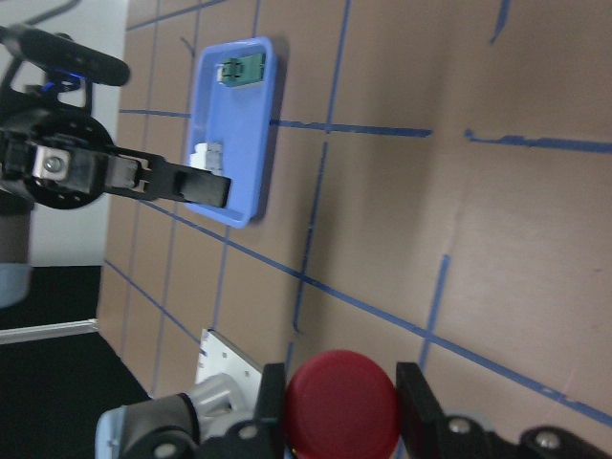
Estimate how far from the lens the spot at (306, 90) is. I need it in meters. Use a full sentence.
Measured from the camera, the spot at (306, 90) is 0.642 m away.
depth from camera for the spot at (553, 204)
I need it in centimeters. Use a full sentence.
In camera coordinates, the spot at (553, 204) has a depth of 42.9 cm.
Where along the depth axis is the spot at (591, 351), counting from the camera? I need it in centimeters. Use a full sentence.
From the viewpoint of this photo, the spot at (591, 351) is 40.4 cm away.
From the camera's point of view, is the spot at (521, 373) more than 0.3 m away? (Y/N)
Y
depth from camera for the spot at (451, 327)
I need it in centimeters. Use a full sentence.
From the lens, the spot at (451, 327) is about 49.1 cm away.
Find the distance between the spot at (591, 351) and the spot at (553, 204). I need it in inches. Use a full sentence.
From the spot at (591, 351) to the spot at (553, 204) it is 5.5 in.
